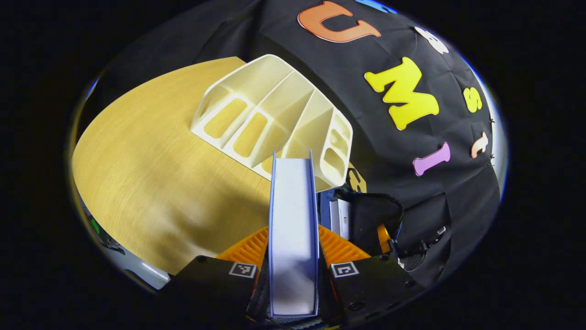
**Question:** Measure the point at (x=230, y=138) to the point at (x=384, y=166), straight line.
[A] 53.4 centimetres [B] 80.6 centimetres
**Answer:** B

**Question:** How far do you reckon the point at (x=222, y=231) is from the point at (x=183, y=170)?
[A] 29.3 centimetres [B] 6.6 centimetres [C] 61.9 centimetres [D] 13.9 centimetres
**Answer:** D

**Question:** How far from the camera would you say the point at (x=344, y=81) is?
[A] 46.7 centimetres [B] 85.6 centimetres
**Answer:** A

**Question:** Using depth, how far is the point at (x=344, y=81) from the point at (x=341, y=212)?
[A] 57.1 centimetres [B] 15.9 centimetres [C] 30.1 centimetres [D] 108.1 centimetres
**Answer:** A

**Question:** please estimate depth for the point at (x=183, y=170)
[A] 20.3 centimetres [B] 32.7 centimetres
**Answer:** A

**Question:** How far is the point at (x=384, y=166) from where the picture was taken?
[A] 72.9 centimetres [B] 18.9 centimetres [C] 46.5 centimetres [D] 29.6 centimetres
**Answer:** A

